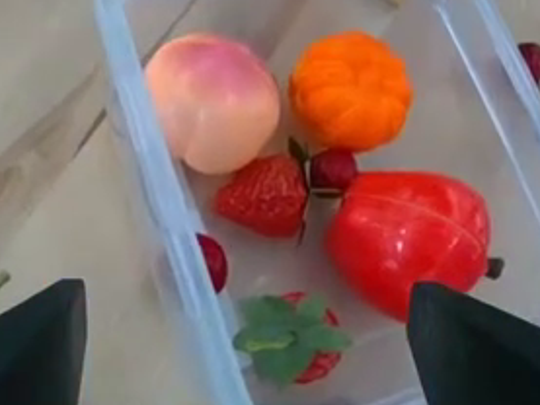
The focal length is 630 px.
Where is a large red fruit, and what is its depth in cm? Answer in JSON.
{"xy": [410, 226], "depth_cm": 23.0}
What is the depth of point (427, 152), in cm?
31.9
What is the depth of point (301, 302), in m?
0.22
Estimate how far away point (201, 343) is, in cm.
16.9
